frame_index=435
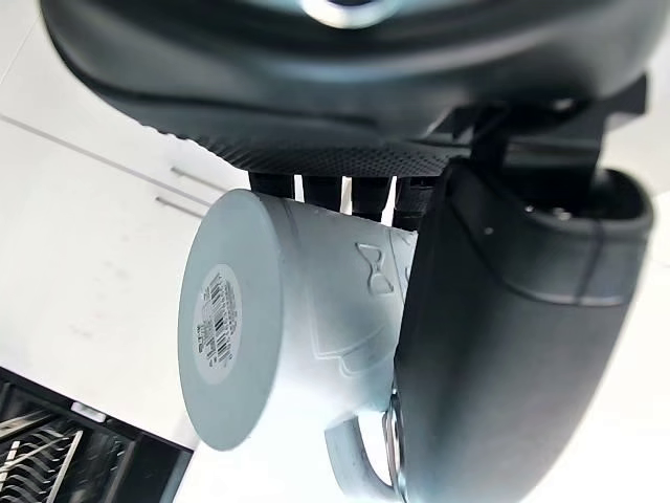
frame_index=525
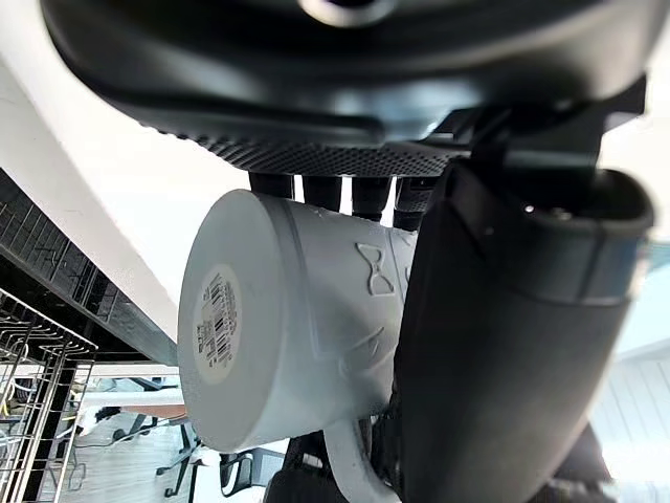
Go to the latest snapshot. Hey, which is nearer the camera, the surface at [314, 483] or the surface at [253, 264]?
the surface at [253, 264]
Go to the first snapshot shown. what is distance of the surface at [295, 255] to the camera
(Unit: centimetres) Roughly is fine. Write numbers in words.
eight centimetres
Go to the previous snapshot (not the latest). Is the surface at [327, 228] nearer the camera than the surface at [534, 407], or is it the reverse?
the surface at [534, 407]
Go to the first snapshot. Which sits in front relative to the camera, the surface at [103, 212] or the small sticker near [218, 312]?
the small sticker near [218, 312]
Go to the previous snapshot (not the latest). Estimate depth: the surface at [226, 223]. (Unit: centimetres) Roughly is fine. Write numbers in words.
ten centimetres
